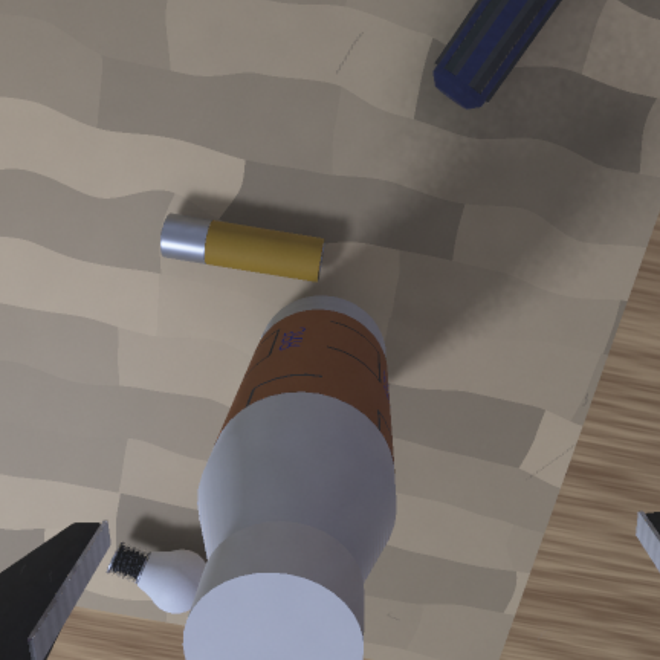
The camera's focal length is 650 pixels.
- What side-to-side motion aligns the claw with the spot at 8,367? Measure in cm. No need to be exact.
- left by 13 cm
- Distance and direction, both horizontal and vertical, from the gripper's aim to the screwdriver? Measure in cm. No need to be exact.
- right by 4 cm and up by 10 cm
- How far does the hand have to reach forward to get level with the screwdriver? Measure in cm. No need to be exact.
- 8 cm
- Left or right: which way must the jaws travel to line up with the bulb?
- left
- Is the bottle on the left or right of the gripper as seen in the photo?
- left
